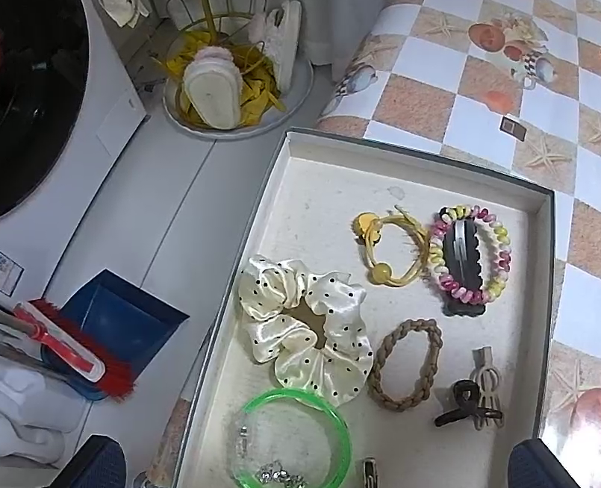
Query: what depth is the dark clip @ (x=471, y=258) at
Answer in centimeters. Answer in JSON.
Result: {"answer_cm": 31.7}
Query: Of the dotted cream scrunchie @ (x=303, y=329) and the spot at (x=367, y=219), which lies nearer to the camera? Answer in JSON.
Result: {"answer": "dotted cream scrunchie @ (x=303, y=329)"}
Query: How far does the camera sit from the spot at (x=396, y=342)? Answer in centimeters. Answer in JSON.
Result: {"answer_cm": 29.4}
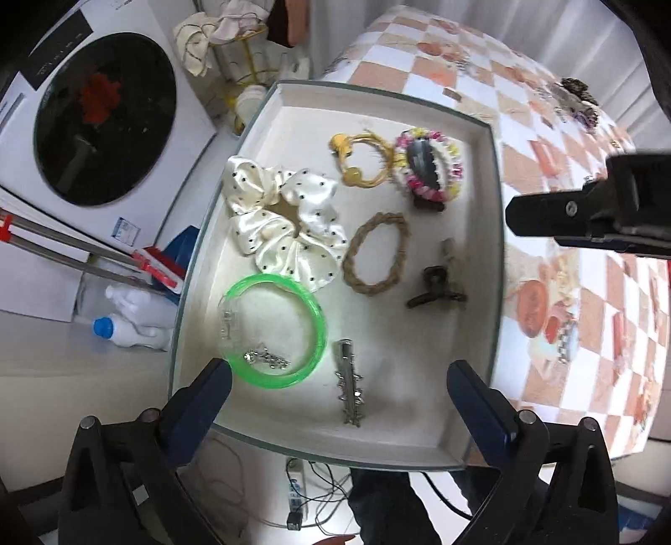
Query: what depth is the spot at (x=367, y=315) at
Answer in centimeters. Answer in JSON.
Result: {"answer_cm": 17.9}
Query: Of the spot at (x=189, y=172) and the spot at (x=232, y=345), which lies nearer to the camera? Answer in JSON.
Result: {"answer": "spot at (x=232, y=345)"}
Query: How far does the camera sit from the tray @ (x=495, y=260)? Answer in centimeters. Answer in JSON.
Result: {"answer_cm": 16.3}
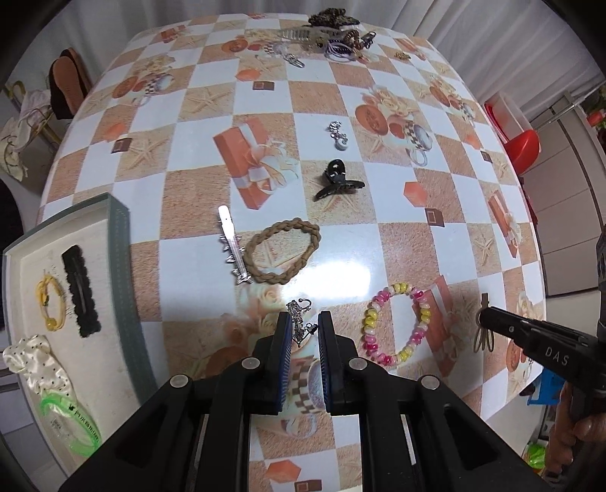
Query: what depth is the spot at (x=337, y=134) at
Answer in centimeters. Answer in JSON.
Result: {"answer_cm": 21.9}
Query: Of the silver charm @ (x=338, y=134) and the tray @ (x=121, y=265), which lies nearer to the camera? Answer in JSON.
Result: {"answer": "tray"}
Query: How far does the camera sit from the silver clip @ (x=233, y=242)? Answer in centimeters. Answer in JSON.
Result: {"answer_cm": 17.5}
